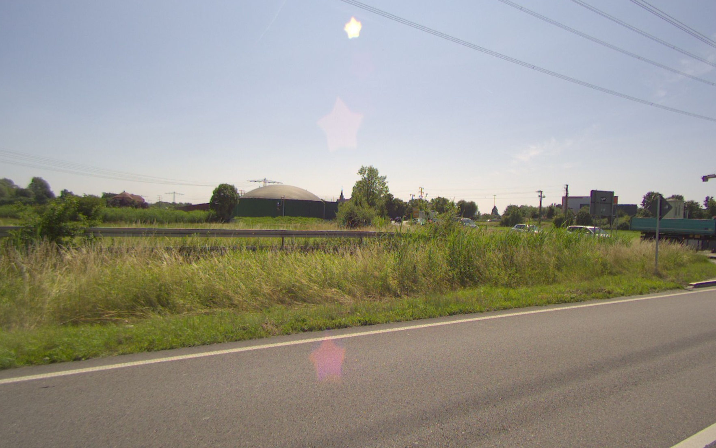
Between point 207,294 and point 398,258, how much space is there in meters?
5.09

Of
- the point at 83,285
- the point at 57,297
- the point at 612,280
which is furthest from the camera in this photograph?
the point at 612,280

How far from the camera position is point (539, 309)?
7.83m

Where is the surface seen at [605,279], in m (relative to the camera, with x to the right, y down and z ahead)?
(6.84, 1.48, 11.14)

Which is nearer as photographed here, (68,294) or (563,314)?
(68,294)

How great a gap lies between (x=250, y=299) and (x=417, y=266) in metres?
4.93

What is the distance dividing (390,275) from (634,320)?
5.22 m

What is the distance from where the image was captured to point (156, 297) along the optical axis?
273 inches

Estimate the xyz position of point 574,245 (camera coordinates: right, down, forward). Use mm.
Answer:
(8711, 832, 16289)

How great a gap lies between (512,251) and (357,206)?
41.5 metres

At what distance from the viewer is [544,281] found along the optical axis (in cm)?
1204

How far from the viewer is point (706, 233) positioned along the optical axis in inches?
1037

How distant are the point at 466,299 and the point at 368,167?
67.5 meters

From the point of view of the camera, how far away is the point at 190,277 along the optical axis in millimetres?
7596

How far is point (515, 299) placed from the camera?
27.8 feet

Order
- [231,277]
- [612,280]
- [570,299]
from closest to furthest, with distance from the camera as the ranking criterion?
[231,277] → [570,299] → [612,280]

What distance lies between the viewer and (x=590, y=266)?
13825 mm

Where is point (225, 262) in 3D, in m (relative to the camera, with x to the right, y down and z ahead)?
(-3.14, 0.86, 9.38)

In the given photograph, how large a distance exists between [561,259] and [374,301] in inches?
352

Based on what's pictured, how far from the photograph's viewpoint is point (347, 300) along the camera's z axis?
8197mm

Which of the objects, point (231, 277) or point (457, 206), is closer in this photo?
point (231, 277)

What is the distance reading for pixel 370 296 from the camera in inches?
357

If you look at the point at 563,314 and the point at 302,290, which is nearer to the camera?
the point at 563,314
